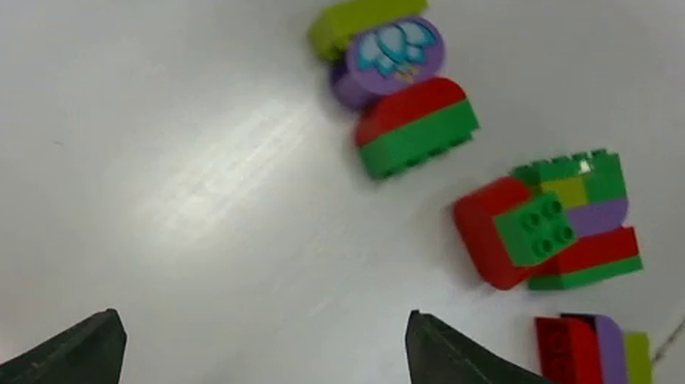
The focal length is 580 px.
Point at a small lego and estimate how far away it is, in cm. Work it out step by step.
Position in the image: (398, 53)
Endpoints: (332, 85), (440, 34)
Apparent span = √((440 − 332)² + (85 − 34)²) = 119 px
Actual span ≈ 6.9 cm
Distance = focal length × actual span / apparent span = 580 × 6.9 / 119 = 33.6 cm
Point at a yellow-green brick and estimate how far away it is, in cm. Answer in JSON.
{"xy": [349, 16], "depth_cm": 32.1}
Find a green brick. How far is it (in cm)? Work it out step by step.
Position in the image: (534, 231)
Endpoints: (506, 246), (565, 216)
Apparent span = √((565 − 506)² + (246 − 216)²) = 66 px
Actual span ≈ 3.6 cm
Distance = focal length × actual span / apparent span = 580 × 3.6 / 66 = 31.6 cm
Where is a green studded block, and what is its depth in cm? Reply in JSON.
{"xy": [626, 266], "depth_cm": 36.2}
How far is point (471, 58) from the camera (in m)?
0.38
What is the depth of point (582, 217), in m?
0.35
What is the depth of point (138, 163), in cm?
31.5
